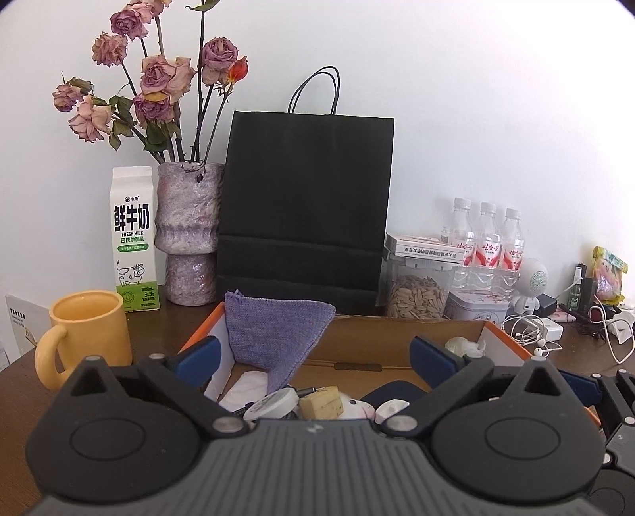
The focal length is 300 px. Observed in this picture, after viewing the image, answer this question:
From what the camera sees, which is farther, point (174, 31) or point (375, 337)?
point (174, 31)

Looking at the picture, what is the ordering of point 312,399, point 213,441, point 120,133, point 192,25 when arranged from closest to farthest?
1. point 213,441
2. point 312,399
3. point 120,133
4. point 192,25

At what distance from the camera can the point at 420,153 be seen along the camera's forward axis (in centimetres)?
50.9

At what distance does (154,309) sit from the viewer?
439 millimetres

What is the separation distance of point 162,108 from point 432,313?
20.17 inches

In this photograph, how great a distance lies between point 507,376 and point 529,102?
0.70 m

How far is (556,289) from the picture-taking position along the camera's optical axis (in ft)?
1.82

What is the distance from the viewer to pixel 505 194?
516mm

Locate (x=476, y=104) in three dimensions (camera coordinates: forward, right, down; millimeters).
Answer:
(479, 330, -330)

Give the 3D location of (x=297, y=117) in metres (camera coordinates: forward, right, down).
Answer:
(0.414, -0.028, -0.226)

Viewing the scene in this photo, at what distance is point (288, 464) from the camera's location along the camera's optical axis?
0.151 feet

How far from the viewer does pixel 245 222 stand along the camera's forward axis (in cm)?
44.2

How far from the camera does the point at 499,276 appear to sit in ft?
1.66

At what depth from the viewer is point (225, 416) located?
6.1 centimetres

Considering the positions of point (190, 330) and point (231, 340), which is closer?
point (231, 340)

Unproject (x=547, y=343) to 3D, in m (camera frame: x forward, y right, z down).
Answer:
(0.402, 0.420, 0.142)

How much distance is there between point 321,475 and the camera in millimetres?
43

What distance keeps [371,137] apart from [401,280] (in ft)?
0.73

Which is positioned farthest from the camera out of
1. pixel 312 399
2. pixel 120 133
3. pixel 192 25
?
pixel 192 25

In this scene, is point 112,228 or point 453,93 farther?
point 453,93

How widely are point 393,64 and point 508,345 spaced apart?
52.5 cm

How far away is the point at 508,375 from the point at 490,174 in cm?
56.6

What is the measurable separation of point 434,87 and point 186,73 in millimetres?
451
